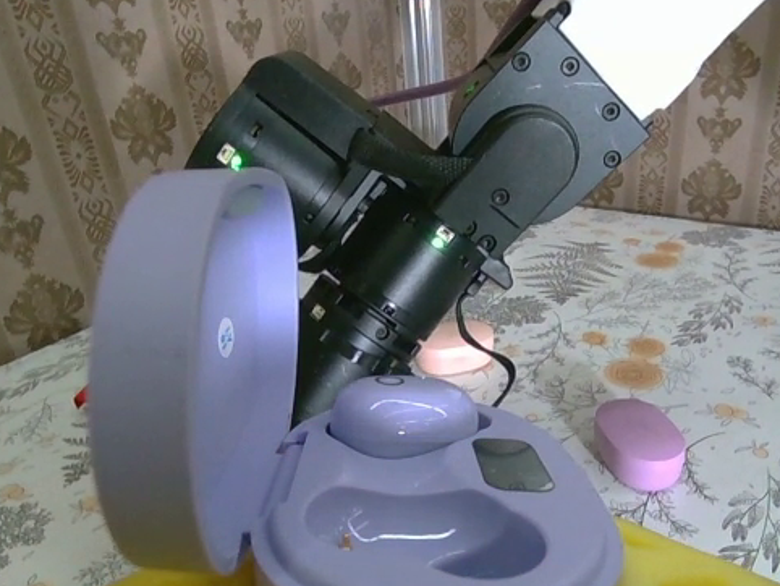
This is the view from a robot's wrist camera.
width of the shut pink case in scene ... 0.047 m
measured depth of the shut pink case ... 0.339 m
